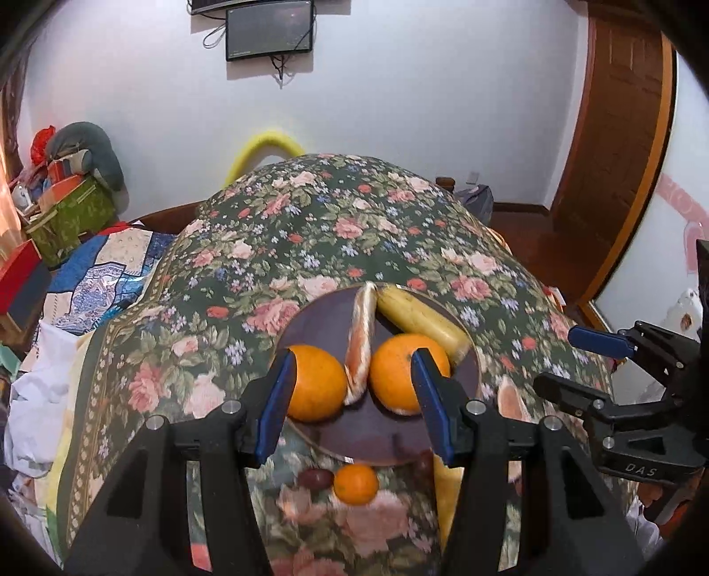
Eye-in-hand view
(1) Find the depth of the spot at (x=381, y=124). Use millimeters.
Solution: 1278
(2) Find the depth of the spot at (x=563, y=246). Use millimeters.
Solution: 1623
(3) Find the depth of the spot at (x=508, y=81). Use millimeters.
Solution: 1132
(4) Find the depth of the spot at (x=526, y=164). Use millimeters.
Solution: 1602
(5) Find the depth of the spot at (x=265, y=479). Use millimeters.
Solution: 166
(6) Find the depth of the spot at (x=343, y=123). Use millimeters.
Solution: 1235
